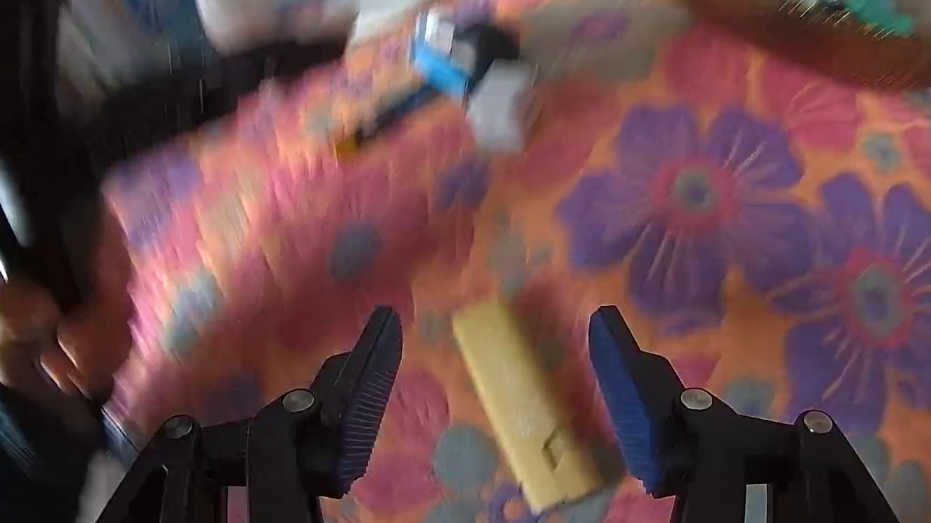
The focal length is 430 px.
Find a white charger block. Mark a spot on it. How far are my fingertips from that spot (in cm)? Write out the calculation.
Where the fingertips would meet: at (494, 324), depth ≈ 12.9 cm
White charger block: at (504, 112), depth ≈ 19.4 cm
Ahead = object depth - fingertip depth = 19.4 - 12.9 = 6.5 cm
Right of the fingertips ≈ 0.5 cm
Down from the fingertips ≈ -7.9 cm
Total distance = √(ahead² + right² + down²) = √(6.5² + 0.5² + (-7.9)²) = 10.2 cm
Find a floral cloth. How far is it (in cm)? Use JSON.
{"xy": [791, 232], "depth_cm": 14.2}
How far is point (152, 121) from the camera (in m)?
0.083
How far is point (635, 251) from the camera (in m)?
0.159
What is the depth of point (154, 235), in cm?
26.1
